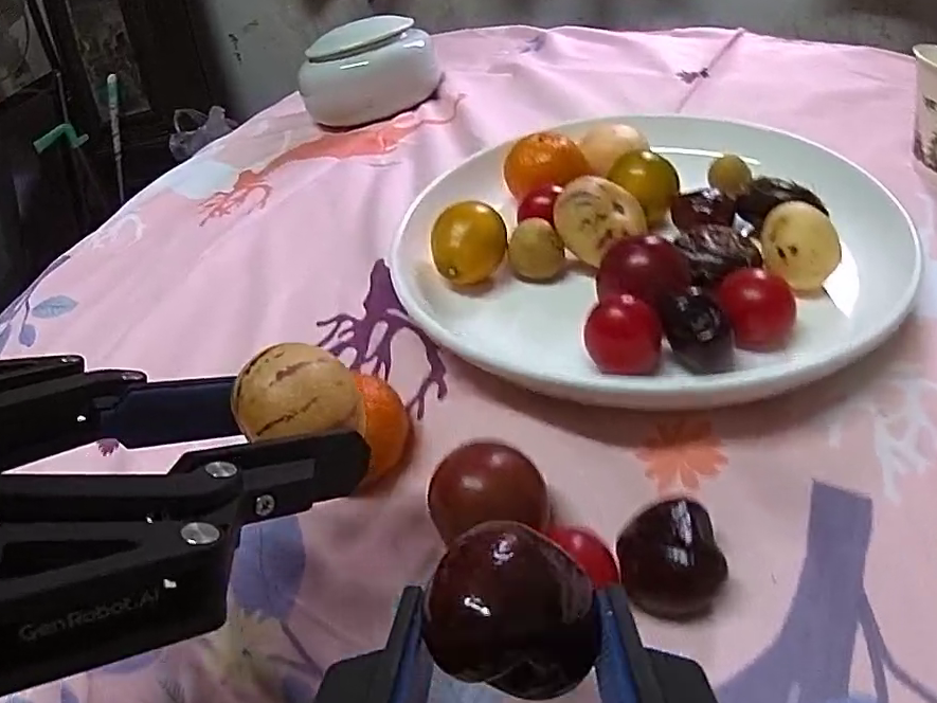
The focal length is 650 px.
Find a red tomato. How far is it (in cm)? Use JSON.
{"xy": [623, 329], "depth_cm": 23.8}
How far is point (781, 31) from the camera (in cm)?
88.3
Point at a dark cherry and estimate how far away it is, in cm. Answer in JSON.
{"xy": [511, 607], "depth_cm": 10.2}
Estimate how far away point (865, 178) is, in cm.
29.3
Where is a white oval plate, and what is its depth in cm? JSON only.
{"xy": [517, 329], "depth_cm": 28.9}
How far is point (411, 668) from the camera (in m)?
0.095
